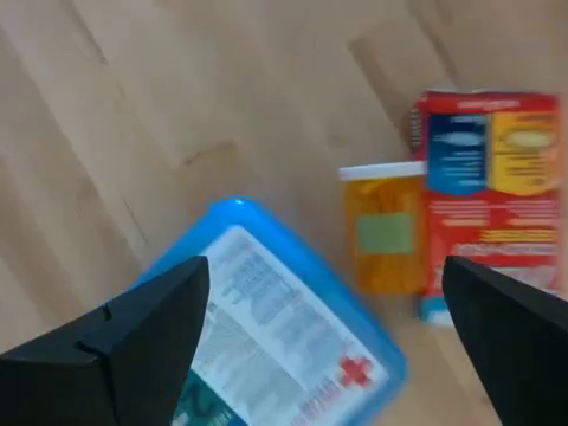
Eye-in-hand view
> To centre the red carton at (490, 195) in the photo, should the camera be panned left or right?
A) left
B) right
B) right
> For the quickest grab of the red carton at (490, 195), should the gripper parked at the right or left edge of the picture be used?
A) right
B) left
A) right
